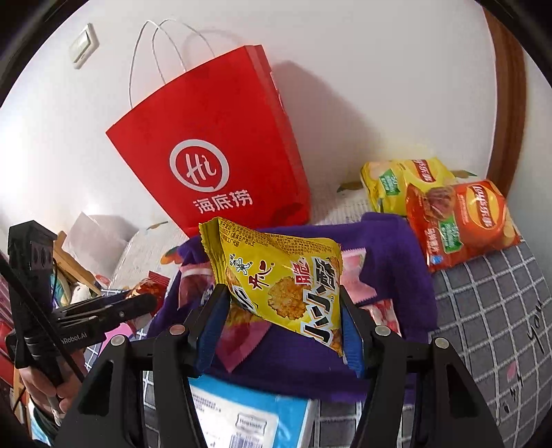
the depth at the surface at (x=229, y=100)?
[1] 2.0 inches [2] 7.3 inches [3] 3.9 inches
2
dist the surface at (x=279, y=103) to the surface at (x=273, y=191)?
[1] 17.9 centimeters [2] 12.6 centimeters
2
